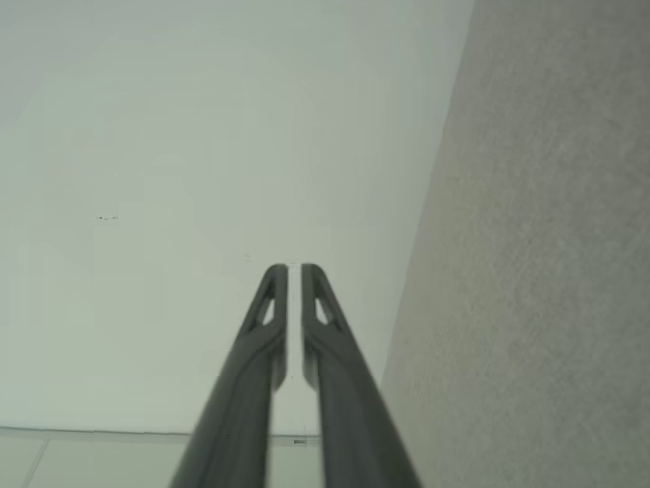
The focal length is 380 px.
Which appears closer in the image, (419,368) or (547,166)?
(547,166)

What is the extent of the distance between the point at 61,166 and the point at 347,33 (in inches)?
19.54

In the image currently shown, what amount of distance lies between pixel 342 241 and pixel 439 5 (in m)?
0.390

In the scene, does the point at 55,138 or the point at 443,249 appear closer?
the point at 443,249

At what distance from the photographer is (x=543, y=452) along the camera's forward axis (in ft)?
0.646

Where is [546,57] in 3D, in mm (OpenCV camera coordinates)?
(109, -92, 196)

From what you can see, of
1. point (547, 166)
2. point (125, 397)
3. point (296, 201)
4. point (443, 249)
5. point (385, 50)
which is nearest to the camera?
point (547, 166)

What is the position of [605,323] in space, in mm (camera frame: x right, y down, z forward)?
(115, 33, 162)

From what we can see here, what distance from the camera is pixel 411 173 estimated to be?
2.133ft

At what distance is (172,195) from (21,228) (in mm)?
296

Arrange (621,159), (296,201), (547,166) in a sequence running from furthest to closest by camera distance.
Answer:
1. (296,201)
2. (547,166)
3. (621,159)

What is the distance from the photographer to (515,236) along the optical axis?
21.8 centimetres

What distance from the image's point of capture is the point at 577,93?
17.6 centimetres

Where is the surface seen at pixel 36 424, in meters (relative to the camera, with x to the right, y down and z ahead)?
(-0.715, 0.449, 0.851)

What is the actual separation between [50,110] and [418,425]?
0.656 m

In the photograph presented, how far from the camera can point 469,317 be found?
27.0 centimetres

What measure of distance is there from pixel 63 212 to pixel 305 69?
1.600ft

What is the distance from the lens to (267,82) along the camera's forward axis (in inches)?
21.51

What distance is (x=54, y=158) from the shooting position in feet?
1.903

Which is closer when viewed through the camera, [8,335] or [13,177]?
[13,177]

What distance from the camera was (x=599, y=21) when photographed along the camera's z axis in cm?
16.4

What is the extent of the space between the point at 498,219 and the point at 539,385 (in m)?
0.094

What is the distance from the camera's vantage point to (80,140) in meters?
0.570
